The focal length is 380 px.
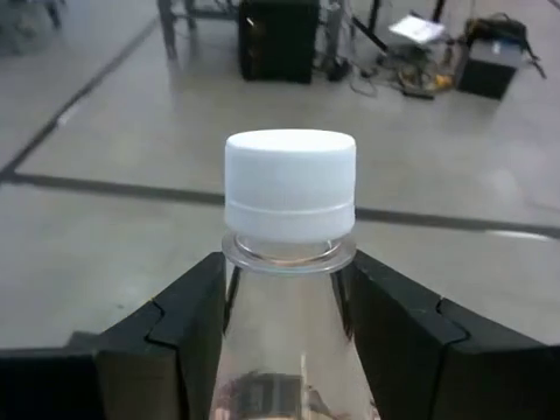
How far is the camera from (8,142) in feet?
6.268

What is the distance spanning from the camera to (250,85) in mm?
2464

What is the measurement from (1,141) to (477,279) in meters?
2.359

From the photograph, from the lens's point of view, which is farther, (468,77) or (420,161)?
(468,77)

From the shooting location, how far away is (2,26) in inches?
101.28

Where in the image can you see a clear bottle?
(291,244)

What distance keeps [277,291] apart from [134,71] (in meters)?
2.799

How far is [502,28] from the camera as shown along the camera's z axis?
104.82 inches

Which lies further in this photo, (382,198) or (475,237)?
(382,198)

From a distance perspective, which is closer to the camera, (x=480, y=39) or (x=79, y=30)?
(x=480, y=39)

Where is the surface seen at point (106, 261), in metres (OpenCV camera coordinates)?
(-0.670, 0.200, 1.423)

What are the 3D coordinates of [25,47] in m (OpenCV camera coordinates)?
(-1.938, -1.237, 2.726)

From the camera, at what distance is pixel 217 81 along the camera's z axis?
8.176 feet

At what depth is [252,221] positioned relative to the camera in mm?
98

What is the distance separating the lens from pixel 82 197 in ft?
5.436

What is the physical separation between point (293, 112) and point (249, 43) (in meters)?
0.522

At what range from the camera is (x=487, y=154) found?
6.745ft

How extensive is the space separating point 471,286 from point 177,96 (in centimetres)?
188.8
